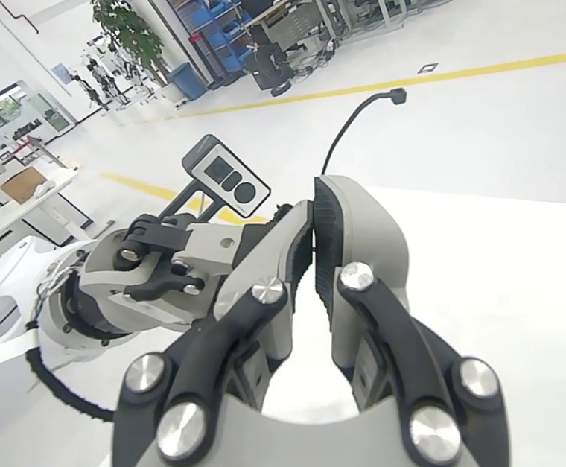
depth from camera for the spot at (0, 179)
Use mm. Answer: That's 2368 millimeters.
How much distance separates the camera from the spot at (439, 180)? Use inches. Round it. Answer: Somewhere near 57 inches.
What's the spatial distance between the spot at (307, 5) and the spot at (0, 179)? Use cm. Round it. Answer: approx 336 centimeters
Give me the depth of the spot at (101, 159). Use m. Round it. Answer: 5.02 meters, roughly.
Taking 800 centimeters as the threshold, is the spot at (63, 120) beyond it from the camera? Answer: Nope
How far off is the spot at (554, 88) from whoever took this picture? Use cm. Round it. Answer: The depth is 145 centimeters.
